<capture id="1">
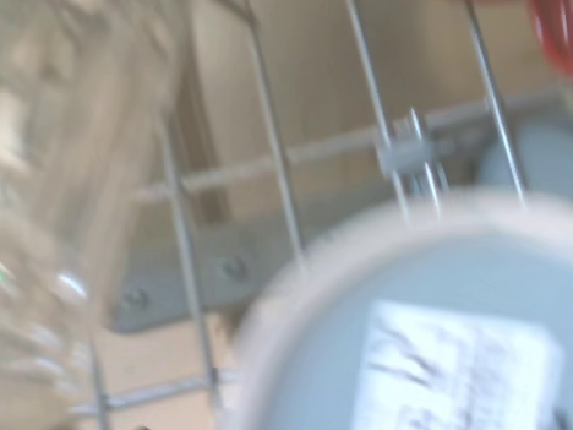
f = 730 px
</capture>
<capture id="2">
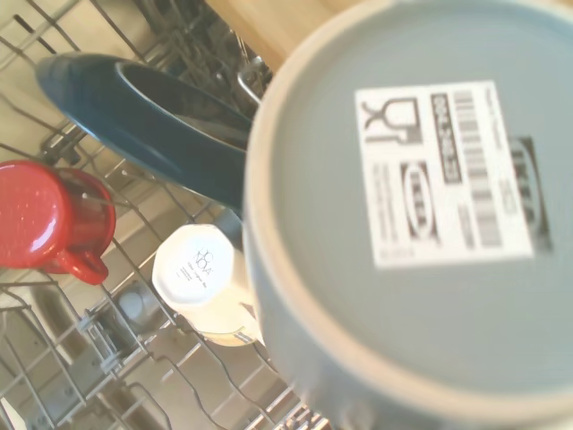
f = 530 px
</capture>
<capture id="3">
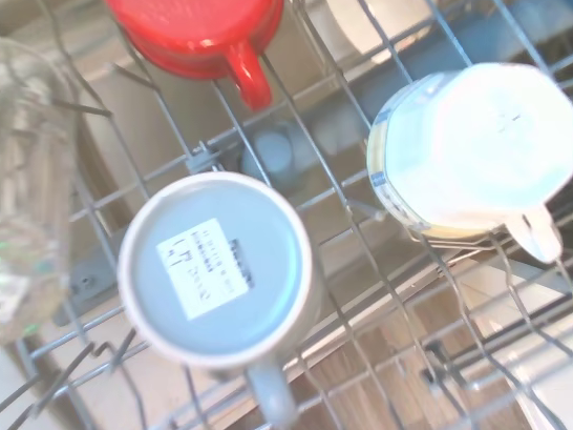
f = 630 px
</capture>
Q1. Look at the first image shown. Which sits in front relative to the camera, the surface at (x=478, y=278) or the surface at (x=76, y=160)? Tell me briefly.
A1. The closer one is the surface at (x=478, y=278).

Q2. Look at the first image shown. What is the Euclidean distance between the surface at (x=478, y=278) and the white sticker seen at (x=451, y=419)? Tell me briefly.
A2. Roughly 0.02 metres.

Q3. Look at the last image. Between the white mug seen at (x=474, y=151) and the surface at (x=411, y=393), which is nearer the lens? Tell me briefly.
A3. That's the white mug seen at (x=474, y=151).

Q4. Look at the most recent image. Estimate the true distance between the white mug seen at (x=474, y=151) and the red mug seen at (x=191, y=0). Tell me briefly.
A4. I'd say 0.14 metres.

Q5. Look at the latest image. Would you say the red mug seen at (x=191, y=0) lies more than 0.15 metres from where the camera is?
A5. Yep.

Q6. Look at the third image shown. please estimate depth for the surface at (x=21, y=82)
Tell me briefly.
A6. About 0.29 metres.

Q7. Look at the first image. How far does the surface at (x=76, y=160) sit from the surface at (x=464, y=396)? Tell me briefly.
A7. ~0.08 metres

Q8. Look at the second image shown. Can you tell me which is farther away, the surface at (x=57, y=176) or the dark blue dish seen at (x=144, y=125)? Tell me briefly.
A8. The surface at (x=57, y=176), I'd say.

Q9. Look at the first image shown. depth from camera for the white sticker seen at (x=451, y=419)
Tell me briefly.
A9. Looks like 0.11 metres.

